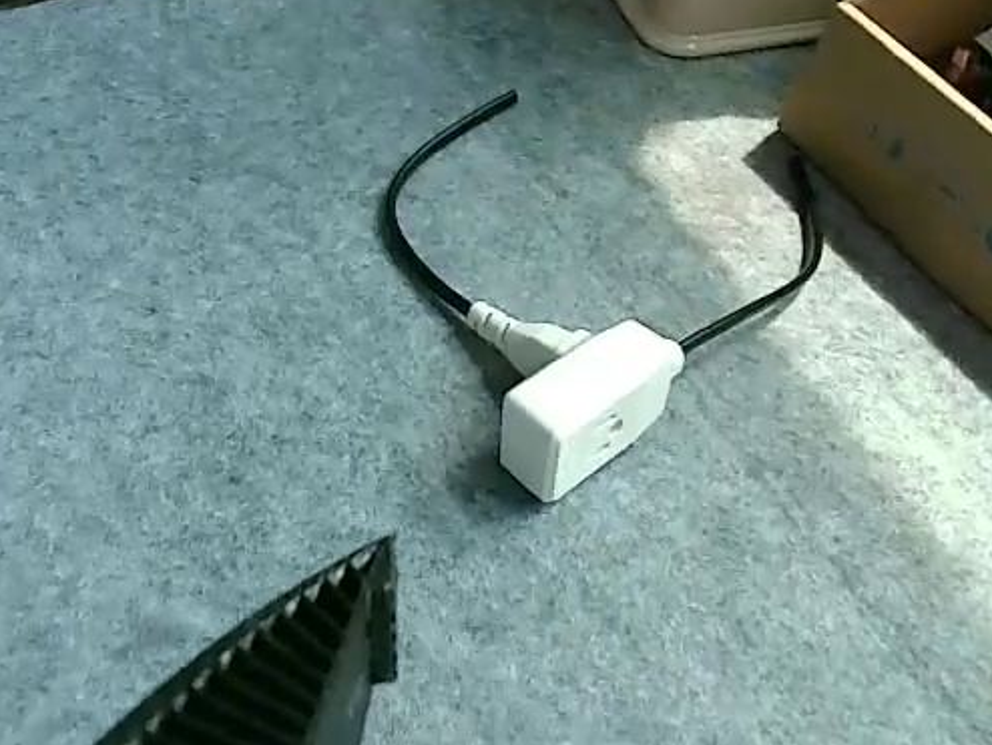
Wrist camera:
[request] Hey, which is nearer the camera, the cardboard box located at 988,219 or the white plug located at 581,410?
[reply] white plug
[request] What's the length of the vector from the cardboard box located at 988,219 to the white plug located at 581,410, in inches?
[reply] 6.0
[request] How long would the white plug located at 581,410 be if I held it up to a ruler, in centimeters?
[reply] 5.7
